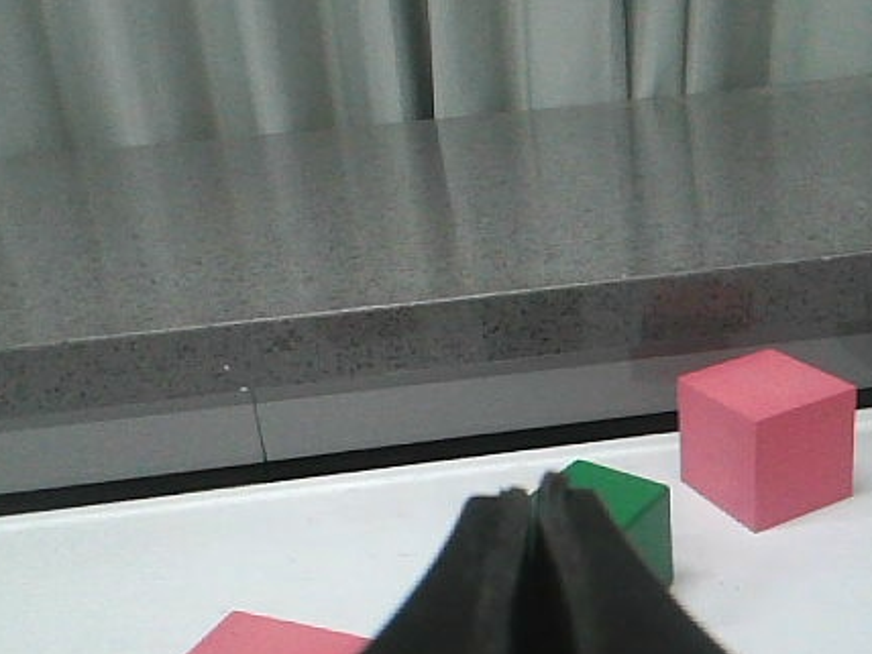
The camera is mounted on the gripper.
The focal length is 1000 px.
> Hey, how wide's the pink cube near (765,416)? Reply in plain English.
A grasp on the pink cube near (765,416) requires a jaw opening of about 0.082 m.
